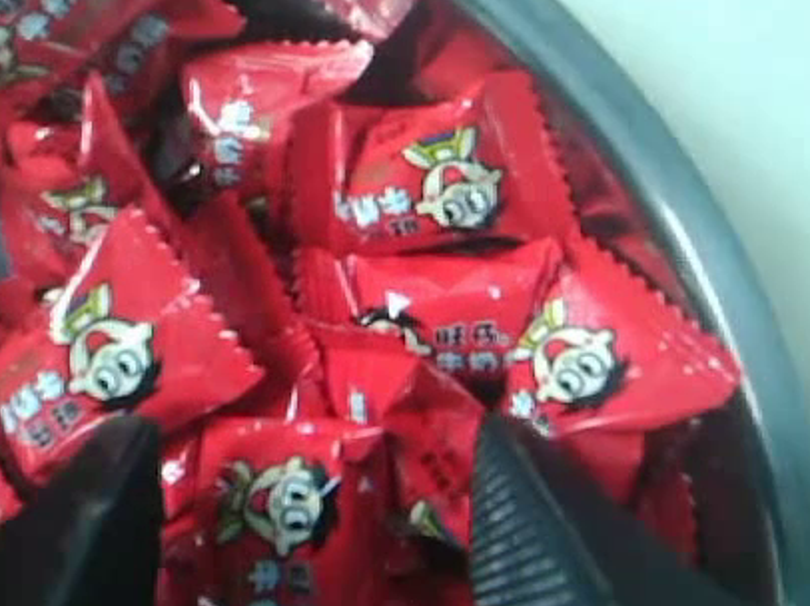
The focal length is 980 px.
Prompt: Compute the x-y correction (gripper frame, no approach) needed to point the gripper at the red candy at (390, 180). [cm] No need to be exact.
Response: 1 right, 3 up

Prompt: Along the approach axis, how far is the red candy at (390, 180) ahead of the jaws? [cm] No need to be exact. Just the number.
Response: 3

